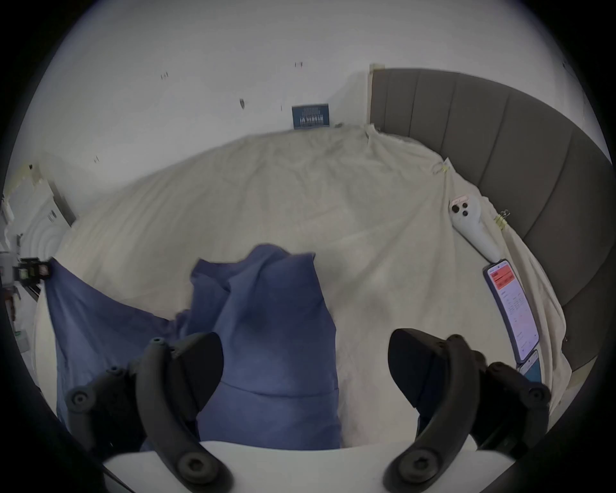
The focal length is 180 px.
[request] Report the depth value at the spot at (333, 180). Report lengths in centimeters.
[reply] 35.1 cm from the camera.
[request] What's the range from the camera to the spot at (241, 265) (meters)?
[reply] Depth: 0.227 m.
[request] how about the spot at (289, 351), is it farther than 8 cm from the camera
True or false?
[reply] True
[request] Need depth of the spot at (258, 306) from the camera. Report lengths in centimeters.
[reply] Roughly 18.7 cm.
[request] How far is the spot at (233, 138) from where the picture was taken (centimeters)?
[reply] It's roughly 72.7 cm from the lens.
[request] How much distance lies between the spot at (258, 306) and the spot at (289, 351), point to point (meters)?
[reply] Estimated: 0.060 m.
